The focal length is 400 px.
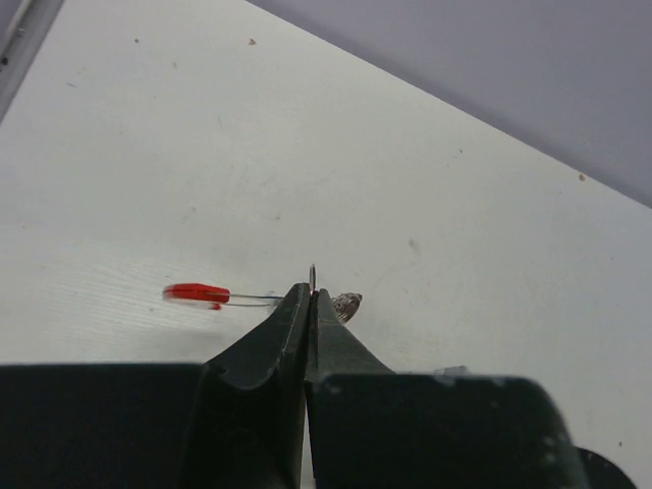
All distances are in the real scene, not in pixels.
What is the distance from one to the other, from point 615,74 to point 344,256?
456 mm

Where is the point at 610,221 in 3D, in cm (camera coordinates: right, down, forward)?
(54.8, -5.3, 75.6)

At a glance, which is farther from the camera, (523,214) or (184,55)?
(523,214)

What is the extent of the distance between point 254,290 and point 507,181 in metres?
0.468

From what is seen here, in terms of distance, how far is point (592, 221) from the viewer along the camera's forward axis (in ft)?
2.407

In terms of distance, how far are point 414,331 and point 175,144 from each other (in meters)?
0.370

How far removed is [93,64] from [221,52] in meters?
0.149

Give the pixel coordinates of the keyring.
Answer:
(196, 293)

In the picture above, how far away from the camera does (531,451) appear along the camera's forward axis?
30mm

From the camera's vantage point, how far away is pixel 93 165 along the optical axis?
411 millimetres

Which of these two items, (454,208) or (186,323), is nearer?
(186,323)

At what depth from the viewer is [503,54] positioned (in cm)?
55.0

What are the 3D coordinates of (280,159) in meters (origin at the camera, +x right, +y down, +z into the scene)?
(-0.054, -0.112, 0.501)

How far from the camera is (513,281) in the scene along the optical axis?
61.5cm

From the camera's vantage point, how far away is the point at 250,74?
20.18 inches

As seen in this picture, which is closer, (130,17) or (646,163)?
(130,17)

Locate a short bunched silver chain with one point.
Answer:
[346,304]

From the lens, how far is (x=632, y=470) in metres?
0.622

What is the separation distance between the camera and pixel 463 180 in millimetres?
620
